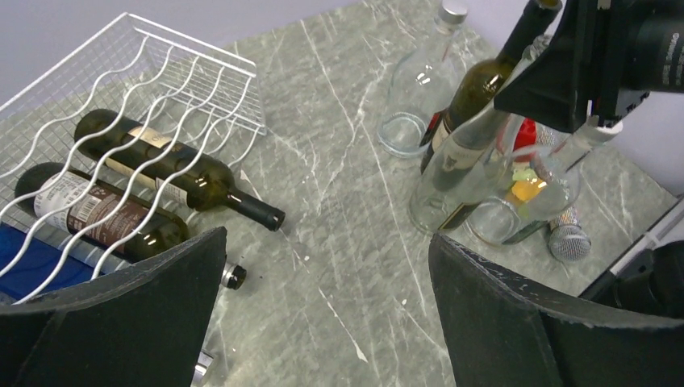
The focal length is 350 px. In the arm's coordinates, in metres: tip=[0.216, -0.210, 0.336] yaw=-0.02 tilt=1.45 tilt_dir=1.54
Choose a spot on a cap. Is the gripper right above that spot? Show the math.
Cap: pixel (452, 18)
Spot straight below the gripper: (303, 350)
Offset right in the image ≈ 0.137 m
Offset up in the image ≈ 0.311 m
Image right, in the arm's axes = (cos(yaw), sin(yaw)) = (cos(-0.02), sin(-0.02)) = (1.000, -0.020)
Image up, in the arm's axes = (-sin(yaw), cos(yaw)) = (0.020, 1.000)
Move = offset right × image right + offset up × image up = 0.137 × (1.000, -0.020) + 0.311 × (0.020, 1.000) = (0.143, 0.308) m
Goal = tip + move = (0.216, -0.210) + (0.143, 0.308) = (0.359, 0.098) m
Length of the move = √(0.143² + 0.308²) = 0.340 m
Lined up (within 0.02 m)? 0.340 ≥ 0.02, so no
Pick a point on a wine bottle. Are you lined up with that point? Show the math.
Wine bottle: pixel (162, 233)
Spot straight below the gripper: (303, 350)
Offset right in the image ≈ -0.175 m
Offset up in the image ≈ 0.112 m
Image right, in the arm's axes = (cos(yaw), sin(yaw)) = (cos(-0.02), sin(-0.02)) = (1.000, -0.020)
Image up, in the arm's axes = (-sin(yaw), cos(yaw)) = (0.020, 1.000)
Move = offset right × image right + offset up × image up = -0.175 × (1.000, -0.020) + 0.112 × (0.020, 1.000) = (-0.173, 0.116) m
Goal = tip + move = (0.216, -0.210) + (-0.173, 0.116) = (0.043, -0.094) m
Length of the move = √((-0.173)² + 0.116²) = 0.208 m
Lined up (within 0.02 m)? 0.208 ≥ 0.02, so no
